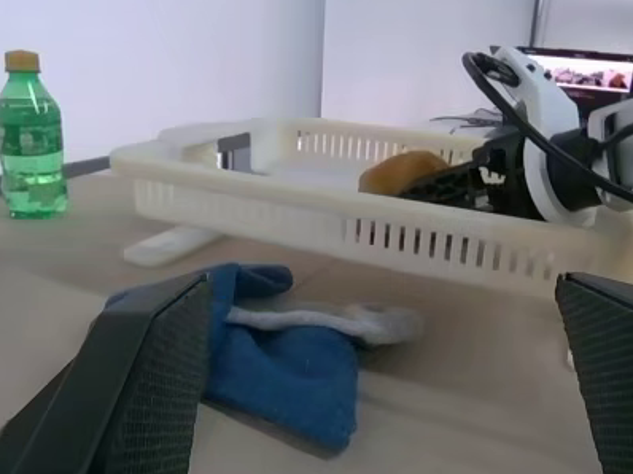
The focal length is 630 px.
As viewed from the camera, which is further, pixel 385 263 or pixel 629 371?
pixel 385 263

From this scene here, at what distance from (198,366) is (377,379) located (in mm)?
298

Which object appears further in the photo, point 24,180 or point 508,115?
point 24,180

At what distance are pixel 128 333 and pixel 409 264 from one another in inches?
12.73

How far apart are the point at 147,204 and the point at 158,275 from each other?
0.254 ft

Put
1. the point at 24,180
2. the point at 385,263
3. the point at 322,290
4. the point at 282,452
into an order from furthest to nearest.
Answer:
the point at 24,180, the point at 322,290, the point at 385,263, the point at 282,452

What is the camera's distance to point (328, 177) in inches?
23.91

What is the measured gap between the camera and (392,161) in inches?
18.01

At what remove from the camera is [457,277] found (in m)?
0.377

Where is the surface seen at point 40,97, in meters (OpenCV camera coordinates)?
(-0.256, -0.129, 0.587)

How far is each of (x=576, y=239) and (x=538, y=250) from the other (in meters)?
0.021

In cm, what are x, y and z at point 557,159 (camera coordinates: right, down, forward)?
(12.7, -4.0, 32.7)

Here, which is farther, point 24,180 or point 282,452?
point 24,180

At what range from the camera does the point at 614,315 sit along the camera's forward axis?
0.274 feet

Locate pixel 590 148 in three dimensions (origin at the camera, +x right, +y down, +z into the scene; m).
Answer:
(0.147, -0.047, 0.332)

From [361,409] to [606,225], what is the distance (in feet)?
0.543

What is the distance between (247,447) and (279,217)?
0.153 m

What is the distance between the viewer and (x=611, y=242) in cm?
33.0

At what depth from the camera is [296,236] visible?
411 millimetres

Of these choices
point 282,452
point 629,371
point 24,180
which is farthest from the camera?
point 24,180

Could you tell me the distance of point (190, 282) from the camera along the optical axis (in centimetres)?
9.4

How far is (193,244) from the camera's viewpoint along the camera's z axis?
56.3cm

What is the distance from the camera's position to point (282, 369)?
0.347 metres
